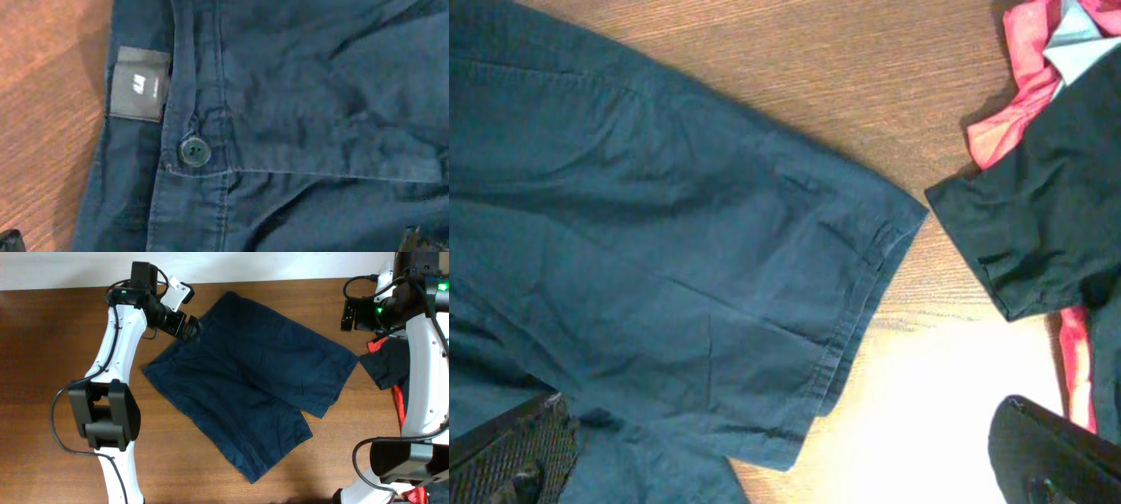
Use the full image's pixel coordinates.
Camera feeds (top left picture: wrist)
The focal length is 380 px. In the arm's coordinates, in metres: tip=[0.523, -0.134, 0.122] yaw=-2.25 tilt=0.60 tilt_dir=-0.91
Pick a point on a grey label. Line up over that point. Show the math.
Grey label: pixel (137, 85)
Going straight down, the gripper lands at: (179, 201)
Error right in the picture ≈ -0.026 m
Error up in the picture ≈ 0.064 m
Picture right, in the arm's axes = (cos(yaw), sin(yaw)) = (cos(-2.25), sin(-2.25)) = (-0.628, -0.778)
Picture up, in the arm's axes = (-sin(yaw), cos(yaw)) = (0.778, -0.628)
Move = error right · picture right + error up · picture up = -0.026 · (-0.628, -0.778) + 0.064 · (0.778, -0.628) = (0.066, -0.020) m
Goal = tip + move = (0.523, -0.134) + (0.066, -0.020) = (0.589, -0.154) m
Distance to move = √(0.066² + (-0.020)²) = 0.069 m
Lined up before the move (within 0.02 m)? 0.069 ≥ 0.02, so no
